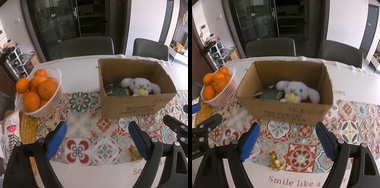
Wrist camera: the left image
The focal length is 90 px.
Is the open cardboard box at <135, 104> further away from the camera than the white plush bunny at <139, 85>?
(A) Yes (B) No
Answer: B
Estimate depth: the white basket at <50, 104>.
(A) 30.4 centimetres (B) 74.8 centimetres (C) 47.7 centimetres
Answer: A
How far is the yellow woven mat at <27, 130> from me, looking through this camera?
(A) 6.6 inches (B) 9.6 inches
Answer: B
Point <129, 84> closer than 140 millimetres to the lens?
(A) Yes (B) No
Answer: B
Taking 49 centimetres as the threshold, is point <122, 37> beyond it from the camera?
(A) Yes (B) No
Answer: A
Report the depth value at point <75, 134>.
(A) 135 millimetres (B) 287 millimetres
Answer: B
